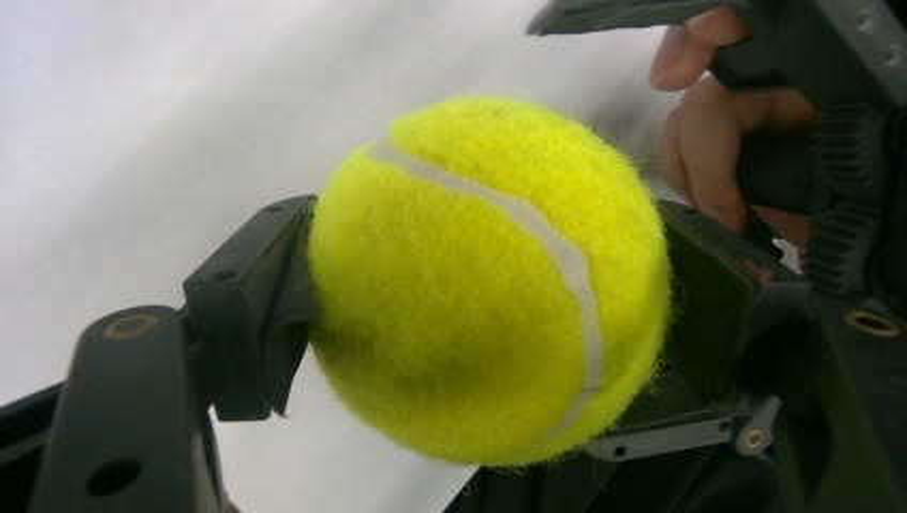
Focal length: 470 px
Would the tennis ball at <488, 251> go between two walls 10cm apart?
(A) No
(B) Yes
B
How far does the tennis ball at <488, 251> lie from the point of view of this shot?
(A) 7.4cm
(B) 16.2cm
A
